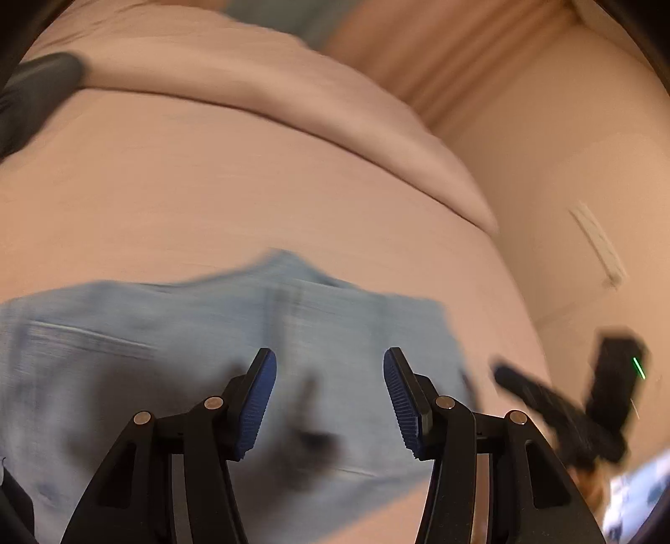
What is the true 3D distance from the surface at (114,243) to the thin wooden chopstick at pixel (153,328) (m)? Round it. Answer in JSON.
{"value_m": null}
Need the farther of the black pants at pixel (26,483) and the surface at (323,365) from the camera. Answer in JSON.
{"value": null}
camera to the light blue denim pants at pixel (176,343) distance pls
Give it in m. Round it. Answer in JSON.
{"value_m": 0.13}
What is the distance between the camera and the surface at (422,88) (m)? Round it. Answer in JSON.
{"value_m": 0.99}
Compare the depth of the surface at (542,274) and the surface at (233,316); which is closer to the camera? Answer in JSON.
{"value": "surface at (233,316)"}
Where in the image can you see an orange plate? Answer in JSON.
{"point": null}
